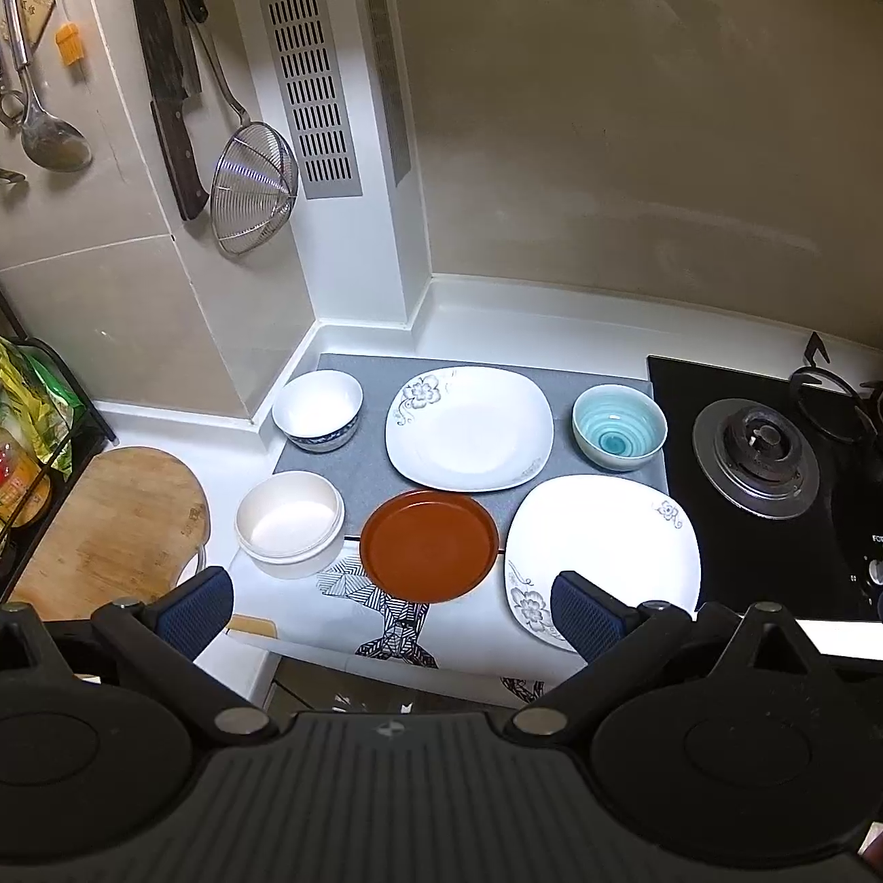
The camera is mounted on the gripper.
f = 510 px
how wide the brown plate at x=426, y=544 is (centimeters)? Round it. 15 cm
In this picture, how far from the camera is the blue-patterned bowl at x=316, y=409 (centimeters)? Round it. 64 cm
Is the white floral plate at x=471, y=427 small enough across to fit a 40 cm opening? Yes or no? yes
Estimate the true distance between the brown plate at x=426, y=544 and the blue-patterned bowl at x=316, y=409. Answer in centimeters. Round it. 22 cm
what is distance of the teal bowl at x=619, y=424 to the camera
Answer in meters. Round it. 0.60 m
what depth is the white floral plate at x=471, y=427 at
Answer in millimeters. 638 mm
